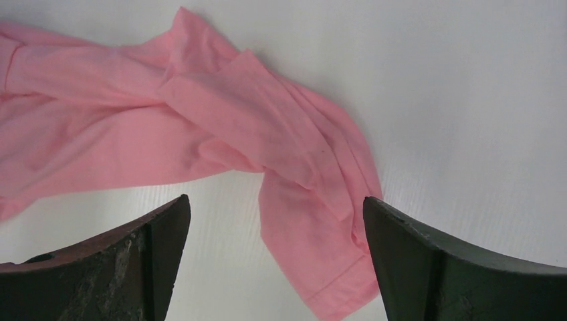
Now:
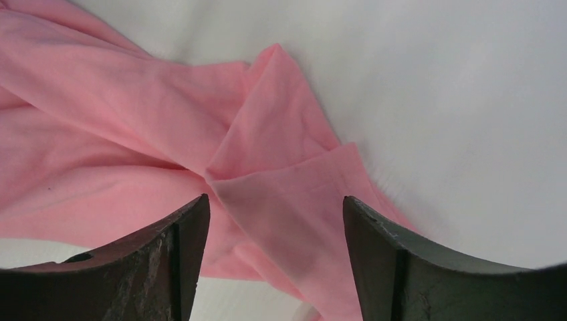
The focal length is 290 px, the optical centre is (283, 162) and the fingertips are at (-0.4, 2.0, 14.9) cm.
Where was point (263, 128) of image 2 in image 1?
[185, 56]
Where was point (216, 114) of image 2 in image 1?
[162, 66]
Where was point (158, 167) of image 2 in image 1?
[134, 108]
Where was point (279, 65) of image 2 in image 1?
[185, 18]
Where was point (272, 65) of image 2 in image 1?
[181, 20]
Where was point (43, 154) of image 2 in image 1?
[65, 126]
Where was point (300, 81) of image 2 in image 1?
[205, 26]
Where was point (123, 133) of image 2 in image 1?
[107, 95]
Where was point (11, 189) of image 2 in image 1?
[49, 154]
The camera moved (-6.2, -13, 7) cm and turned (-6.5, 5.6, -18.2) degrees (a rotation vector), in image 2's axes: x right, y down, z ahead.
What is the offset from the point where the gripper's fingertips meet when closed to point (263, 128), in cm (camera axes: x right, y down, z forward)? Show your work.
Match in image 1: (185, 56)
Lens distortion: small
With the camera's turn undone = (185, 56) rotated by (6.5, -5.6, 18.2) degrees = (194, -20)
Shift in y = -20 - 128 = -148 px
Pixels from centre = -20 - 162 = -182 px
Depth = (focal length * move down - pixels from centre * move ahead) / shift = (290 * (-13) - (-182) * 7) / (-148) = (-3770 - (-1274)) / (-148) = -2496 / (-148) = 16.9 cm
Right of the camera = (x - centre x) * depth / focal length = (263 - 283) * 16.9 / 290 = -1.2 cm
Down from the camera = (y - centre y) * depth / focal length = (128 - 162) * 16.9 / 290 = -2.0 cm
Offset = (right, down, depth) - fingertips = (-1.2, -2.0, 16.9) - (-0.4, 2.0, 14.9) = (-0.8, -4.0, 2.0) cm
Would the fingertips close on that exact spot? no
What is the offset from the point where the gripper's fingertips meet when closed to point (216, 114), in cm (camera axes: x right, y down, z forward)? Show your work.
Match in image 1: (162, 66)
Lens distortion: small
With the camera's turn undone = (162, 66) rotated by (6.5, -5.6, 18.2) degrees = (166, -19)
Shift in y = -19 - 114 = -133 px
Pixels from centre = -19 - 162 = -181 px
Depth = (focal length * move down - pixels from centre * move ahead) / shift = (290 * (-13) - (-181) * 7) / (-133) = (-3770 - (-1267)) / (-133) = -2503 / (-133) = 18.8 cm
Right of the camera = (x - centre x) * depth / focal length = (216 - 283) * 18.8 / 290 = -4.3 cm
Down from the camera = (y - centre y) * depth / focal length = (114 - 162) * 18.8 / 290 = -3.1 cm
Offset = (right, down, depth) - fingertips = (-4.3, -3.1, 18.8) - (-0.4, 2.0, 14.9) = (-3.9, -5.1, 3.9) cm
Would the fingertips close on that exact spot? no
